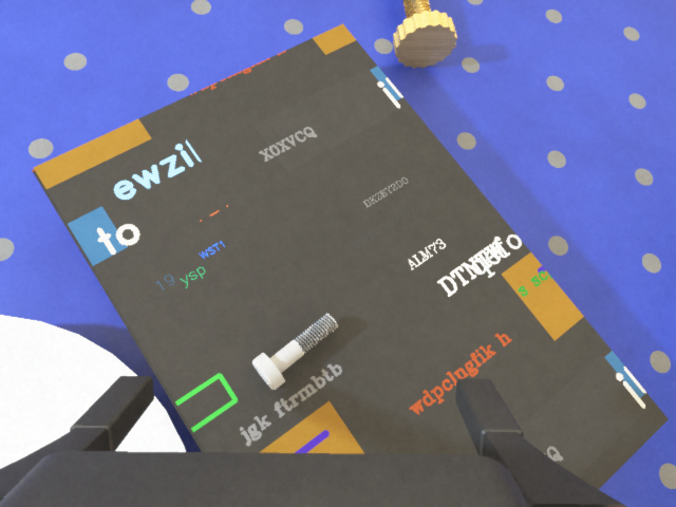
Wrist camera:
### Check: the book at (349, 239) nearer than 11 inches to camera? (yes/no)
yes

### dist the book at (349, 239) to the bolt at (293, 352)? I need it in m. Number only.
0.047

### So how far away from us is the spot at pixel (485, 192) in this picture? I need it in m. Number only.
0.234

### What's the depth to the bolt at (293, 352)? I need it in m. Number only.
0.161

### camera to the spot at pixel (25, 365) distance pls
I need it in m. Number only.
0.169

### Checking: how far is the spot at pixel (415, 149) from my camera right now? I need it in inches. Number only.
8.0

